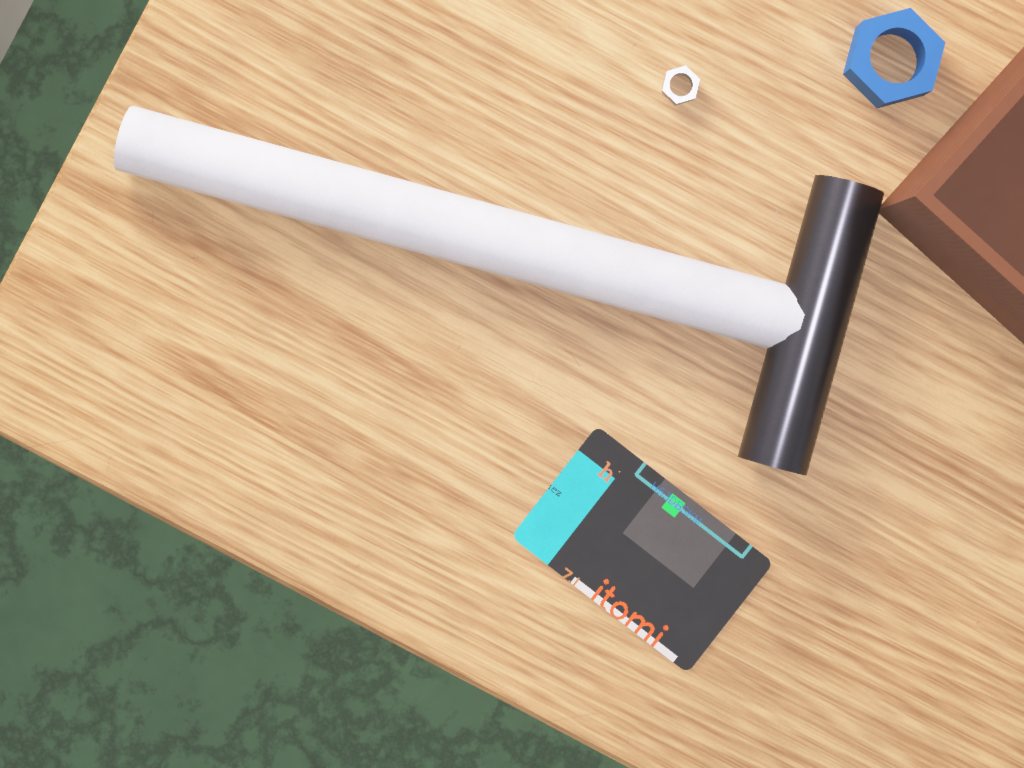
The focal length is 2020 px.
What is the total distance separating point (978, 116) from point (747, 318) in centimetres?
11.0

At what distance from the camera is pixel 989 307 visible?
765mm

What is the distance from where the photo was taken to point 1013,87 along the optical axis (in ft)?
2.29

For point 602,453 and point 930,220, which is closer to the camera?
point 930,220

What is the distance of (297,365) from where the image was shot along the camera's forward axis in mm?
775

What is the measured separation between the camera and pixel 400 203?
2.456 ft

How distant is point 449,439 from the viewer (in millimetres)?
776

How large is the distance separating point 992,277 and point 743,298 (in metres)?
0.09

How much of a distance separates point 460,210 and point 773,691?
0.722ft

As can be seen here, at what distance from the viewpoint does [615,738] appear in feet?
2.55

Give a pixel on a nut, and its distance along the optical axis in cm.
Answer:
(916, 38), 76.0 cm

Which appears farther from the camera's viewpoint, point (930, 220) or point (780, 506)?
point (780, 506)

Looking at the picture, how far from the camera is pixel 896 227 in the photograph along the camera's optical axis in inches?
30.36

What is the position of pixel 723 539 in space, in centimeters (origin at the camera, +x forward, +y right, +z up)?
(77.6, 8.1, -6.0)

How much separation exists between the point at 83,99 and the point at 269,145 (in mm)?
787

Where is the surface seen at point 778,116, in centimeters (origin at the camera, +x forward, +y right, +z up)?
(77.3, 10.2, 10.2)

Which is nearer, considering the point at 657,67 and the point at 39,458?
the point at 657,67

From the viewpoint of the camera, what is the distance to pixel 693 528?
776mm

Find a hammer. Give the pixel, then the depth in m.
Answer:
[563,257], 0.749 m
